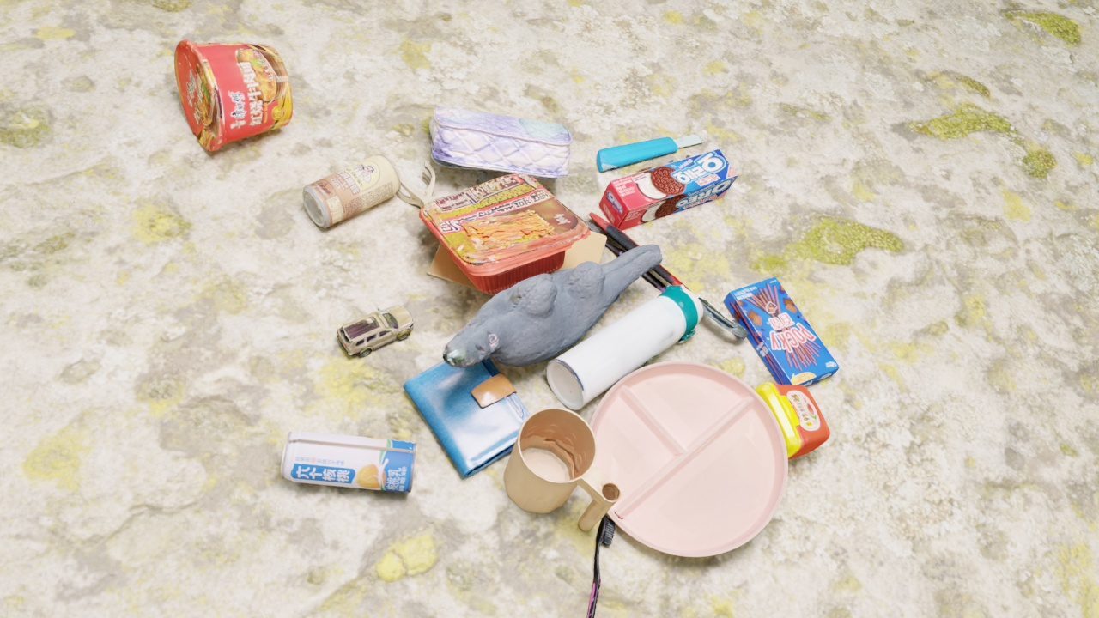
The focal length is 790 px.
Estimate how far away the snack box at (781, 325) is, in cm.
106.3
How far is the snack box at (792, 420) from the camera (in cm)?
96.0
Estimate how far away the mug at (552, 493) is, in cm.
84.2
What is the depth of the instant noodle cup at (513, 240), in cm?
97.5
